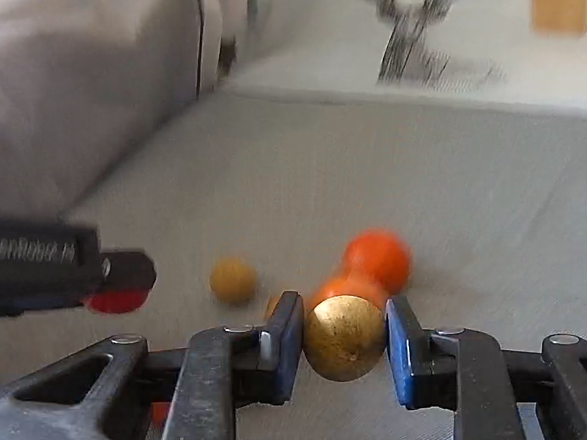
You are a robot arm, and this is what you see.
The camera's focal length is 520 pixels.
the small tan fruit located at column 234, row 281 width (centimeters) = 3
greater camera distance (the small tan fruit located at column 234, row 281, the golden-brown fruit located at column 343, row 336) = small tan fruit
